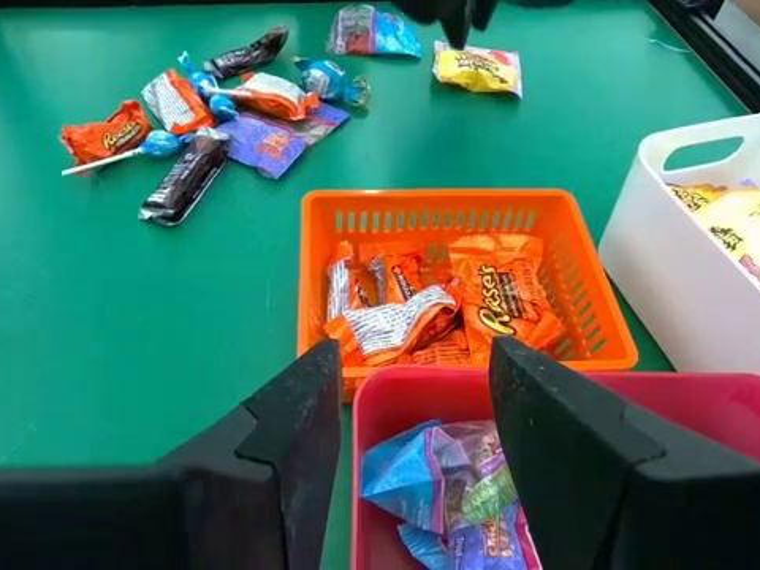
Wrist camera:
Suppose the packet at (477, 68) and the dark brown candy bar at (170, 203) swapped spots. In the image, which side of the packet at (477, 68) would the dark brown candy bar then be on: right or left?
Right
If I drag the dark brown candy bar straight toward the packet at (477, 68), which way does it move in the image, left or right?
Right
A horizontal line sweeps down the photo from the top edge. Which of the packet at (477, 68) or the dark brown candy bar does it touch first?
The packet
